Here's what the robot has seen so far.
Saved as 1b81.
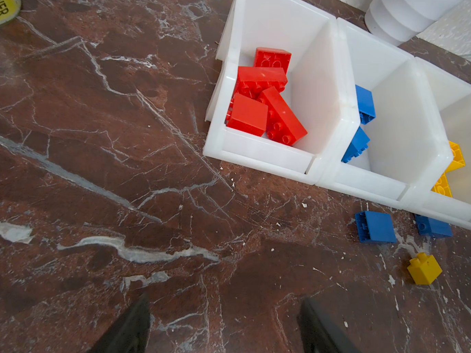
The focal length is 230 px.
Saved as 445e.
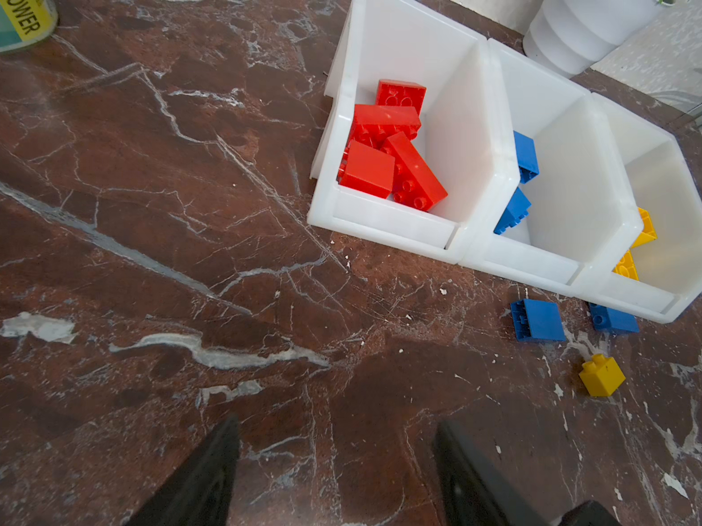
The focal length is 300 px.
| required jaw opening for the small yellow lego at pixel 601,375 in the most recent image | 1.4 inches. |
